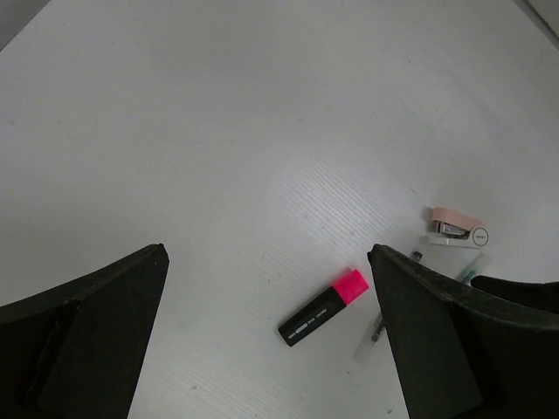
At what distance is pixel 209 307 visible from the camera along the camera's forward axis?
1.119 ft

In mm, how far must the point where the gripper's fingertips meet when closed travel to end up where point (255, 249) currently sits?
204

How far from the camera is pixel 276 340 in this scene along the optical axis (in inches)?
14.01

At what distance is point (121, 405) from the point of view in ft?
0.36

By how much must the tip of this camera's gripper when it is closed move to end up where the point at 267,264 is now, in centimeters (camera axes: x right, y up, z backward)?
(-0.9, -3.6, -20.4)

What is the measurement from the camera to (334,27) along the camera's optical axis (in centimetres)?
36.9

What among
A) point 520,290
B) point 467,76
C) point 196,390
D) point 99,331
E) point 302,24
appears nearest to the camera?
point 99,331

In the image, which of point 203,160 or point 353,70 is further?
point 353,70

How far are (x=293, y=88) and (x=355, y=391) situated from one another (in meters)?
0.34

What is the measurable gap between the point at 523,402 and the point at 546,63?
521 mm

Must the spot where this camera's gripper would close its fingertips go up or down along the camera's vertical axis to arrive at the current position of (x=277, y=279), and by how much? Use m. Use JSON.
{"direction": "down", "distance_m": 0.052}

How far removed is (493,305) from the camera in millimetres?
81

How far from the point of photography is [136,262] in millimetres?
120

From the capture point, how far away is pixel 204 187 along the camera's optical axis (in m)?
0.34

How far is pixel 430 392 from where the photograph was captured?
94 mm

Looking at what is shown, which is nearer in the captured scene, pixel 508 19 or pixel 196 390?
pixel 196 390

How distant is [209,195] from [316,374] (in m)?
0.22

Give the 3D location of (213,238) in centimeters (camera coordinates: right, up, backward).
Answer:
(-6.9, -2.4, -34.2)

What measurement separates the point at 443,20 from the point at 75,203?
17.63 inches

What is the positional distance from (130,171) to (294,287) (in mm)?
200

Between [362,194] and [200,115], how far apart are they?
0.19 metres

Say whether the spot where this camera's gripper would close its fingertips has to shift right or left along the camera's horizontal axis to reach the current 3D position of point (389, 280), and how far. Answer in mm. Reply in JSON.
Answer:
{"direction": "right", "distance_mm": 46}

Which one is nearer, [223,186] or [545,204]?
[223,186]

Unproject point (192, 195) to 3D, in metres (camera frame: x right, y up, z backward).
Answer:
(-0.088, 0.019, -0.337)

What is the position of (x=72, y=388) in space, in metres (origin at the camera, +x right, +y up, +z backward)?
(-0.052, -0.043, -0.083)

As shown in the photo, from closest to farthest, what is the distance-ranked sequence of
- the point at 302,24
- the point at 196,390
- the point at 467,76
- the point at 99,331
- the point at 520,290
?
the point at 99,331 → the point at 520,290 → the point at 196,390 → the point at 302,24 → the point at 467,76

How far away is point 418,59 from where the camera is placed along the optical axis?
1.283 ft
